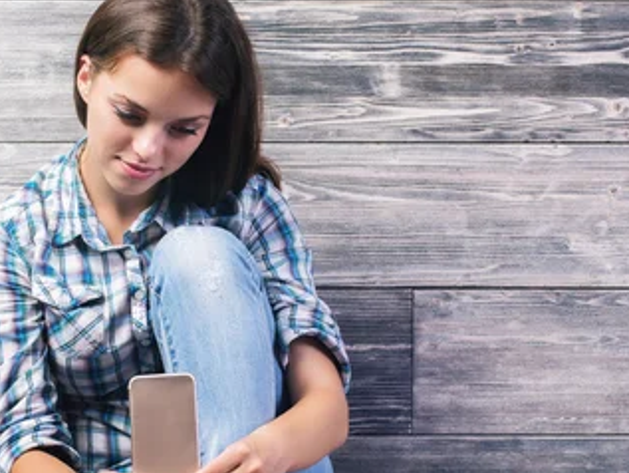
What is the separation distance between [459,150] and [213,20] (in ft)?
2.00

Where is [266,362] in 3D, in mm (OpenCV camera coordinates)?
(-52, 138, 1420)

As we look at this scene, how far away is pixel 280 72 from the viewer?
1996 mm

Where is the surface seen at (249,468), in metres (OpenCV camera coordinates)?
(-0.07, 0.23, 1.29)

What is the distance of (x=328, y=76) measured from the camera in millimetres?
2001

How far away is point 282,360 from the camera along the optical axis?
5.16 feet

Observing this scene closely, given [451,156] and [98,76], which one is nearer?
[98,76]

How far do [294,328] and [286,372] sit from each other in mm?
62

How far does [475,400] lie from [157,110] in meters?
0.77

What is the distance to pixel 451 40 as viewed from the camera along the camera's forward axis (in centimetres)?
202

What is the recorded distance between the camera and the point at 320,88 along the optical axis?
2.00 meters

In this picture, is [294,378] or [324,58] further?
[324,58]

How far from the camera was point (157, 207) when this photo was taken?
162 centimetres

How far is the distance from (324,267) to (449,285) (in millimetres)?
193

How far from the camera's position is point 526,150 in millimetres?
2018

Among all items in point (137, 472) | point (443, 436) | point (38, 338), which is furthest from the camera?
point (443, 436)

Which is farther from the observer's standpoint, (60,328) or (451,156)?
(451,156)

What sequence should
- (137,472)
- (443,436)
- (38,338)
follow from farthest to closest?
(443,436), (38,338), (137,472)

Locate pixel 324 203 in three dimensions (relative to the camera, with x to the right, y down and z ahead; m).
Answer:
(0.01, -0.05, 2.00)

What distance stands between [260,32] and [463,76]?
0.32 meters

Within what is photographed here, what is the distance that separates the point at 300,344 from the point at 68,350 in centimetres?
28

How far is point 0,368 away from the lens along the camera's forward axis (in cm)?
151

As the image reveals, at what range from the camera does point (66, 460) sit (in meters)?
1.50
